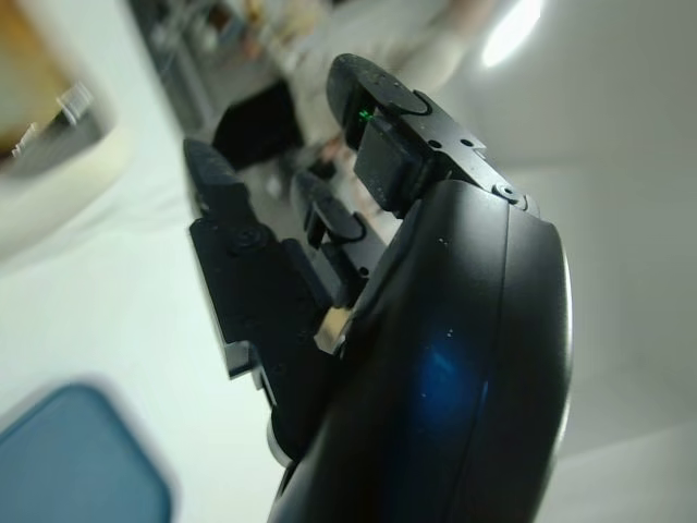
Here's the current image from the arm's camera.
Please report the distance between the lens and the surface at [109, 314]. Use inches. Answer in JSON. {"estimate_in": 12.0}
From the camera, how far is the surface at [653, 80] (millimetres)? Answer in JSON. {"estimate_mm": 2359}
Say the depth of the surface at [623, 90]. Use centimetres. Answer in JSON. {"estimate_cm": 249.8}
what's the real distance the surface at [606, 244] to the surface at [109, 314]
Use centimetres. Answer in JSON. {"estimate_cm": 375.6}
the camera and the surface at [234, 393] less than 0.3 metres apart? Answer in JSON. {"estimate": false}
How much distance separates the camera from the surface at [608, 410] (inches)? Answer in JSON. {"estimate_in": 117.7}
